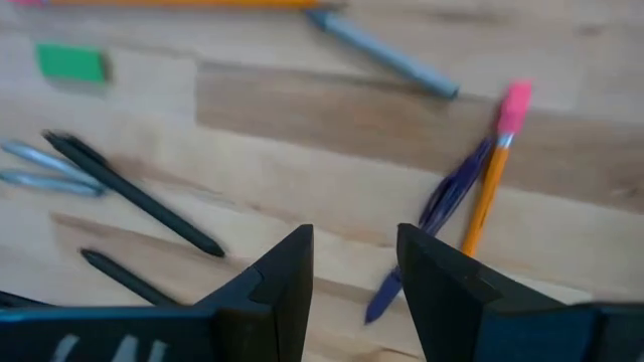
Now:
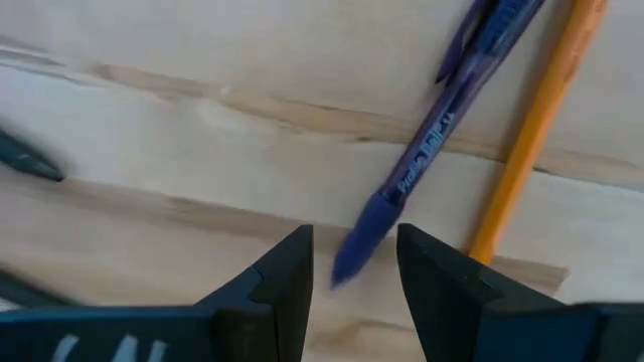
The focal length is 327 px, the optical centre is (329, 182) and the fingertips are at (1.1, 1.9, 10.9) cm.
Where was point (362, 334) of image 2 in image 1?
[382, 356]
